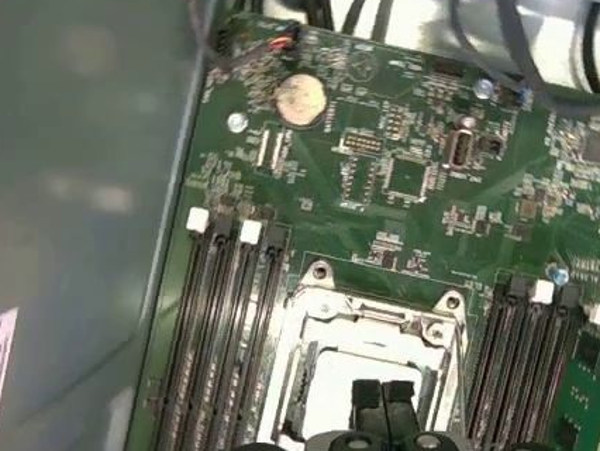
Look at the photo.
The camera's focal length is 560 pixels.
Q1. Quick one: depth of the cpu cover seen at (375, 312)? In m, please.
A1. Roughly 0.225 meters.

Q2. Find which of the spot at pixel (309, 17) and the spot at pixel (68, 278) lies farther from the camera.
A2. The spot at pixel (309, 17) lies farther out.

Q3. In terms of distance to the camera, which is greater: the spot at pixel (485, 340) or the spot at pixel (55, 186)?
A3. The spot at pixel (485, 340), by depth.

